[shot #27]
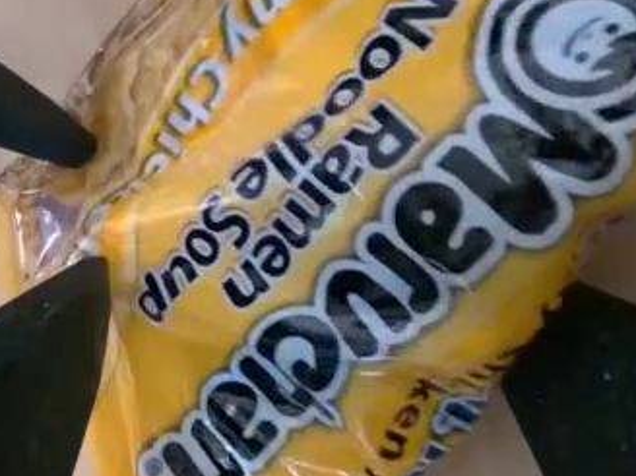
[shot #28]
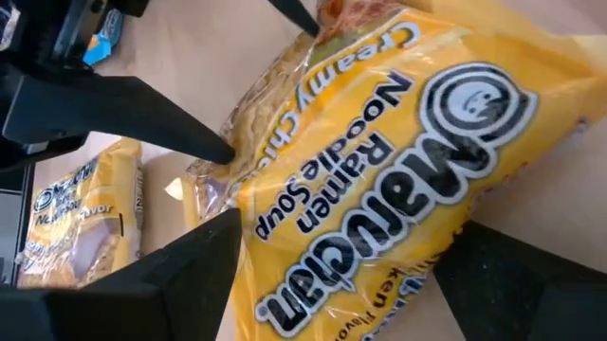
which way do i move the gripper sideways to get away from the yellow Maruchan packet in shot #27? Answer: left
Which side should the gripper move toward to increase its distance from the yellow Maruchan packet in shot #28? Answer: left
